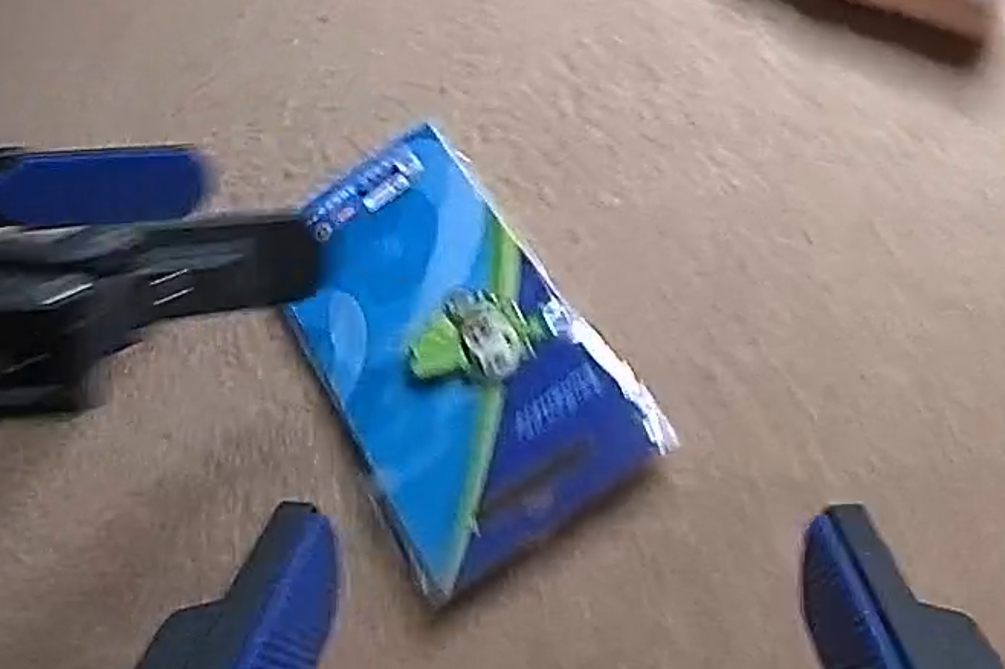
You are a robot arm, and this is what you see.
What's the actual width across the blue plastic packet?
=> 57 mm
